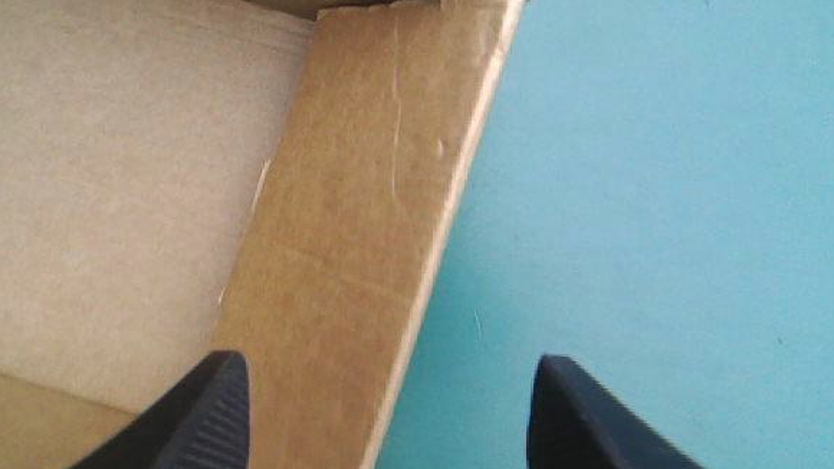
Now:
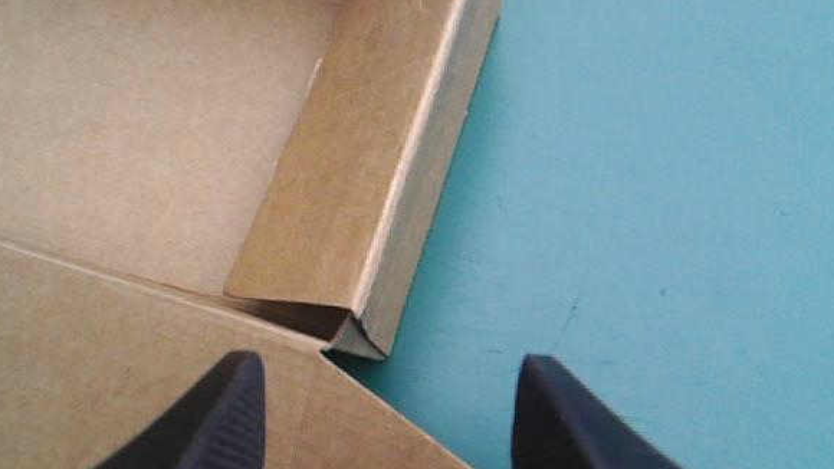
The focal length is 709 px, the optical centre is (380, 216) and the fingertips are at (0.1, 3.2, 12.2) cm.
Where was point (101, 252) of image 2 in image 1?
[20, 364]
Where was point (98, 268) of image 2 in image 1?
[19, 382]
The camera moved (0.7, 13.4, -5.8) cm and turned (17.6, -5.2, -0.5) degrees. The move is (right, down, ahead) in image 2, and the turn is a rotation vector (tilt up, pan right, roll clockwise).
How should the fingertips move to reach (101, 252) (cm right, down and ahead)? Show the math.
In image 1: (20, 364)
Lens distortion: small
With the camera's turn undone = (20, 364) rotated by (-17.6, 5.2, 0.5) degrees = (59, 599)
Disparity in y = 599 − 252 = 347 px
Pixels from centre = 599 − 216 = 383 px
Depth = (focal length × move down − pixels from centre × move ahead) / disparity = (709 × 13.4 − 383 × (-5.8)) / 347 = (9500.6 − (-2221.4)) / 347 = 11722 / 347 = 33.8 cm
Right of the camera = (x − centre x) × depth / focal length = (101 − 380) × 33.8 / 709 = -13.3 cm
Down from the camera = (y − centre y) × depth / focal length = (252 − 216) × 33.8 / 709 = 1.7 cm
From the fingertips = (right, down, depth) − fingertips = (-13.3, 1.7, 33.8) − (0.1, 3.2, 12.2) = (-13.4, -1.5, 21.6) cm
Would closing now pinch that exact spot? no
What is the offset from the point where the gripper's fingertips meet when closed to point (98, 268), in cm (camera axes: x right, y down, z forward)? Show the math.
In image 1: (19, 382)
Lens distortion: small
With the camera's turn undone = (19, 382) rotated by (-17.6, 5.2, 0.5) degrees = (55, 621)
Disparity in y = 621 − 268 = 353 px
Pixels from centre = 621 − 216 = 405 px
Depth = (focal length × move down − pixels from centre × move ahead) / disparity = (709 × 13.4 − 405 × (-5.8)) / 353 = (9500.6 − (-2349)) / 353 = 11849.6 / 353 = 33.6 cm
Right of the camera = (x − centre x) × depth / focal length = (98 − 380) × 33.6 / 709 = -13.4 cm
Down from the camera = (y − centre y) × depth / focal length = (268 − 216) × 33.6 / 709 = 2.5 cm
From the fingertips = (right, down, depth) − fingertips = (-13.4, 2.5, 33.6) − (0.1, 3.2, 12.2) = (-13.5, -0.7, 21.4) cm
Would closing now pinch that exact spot? no
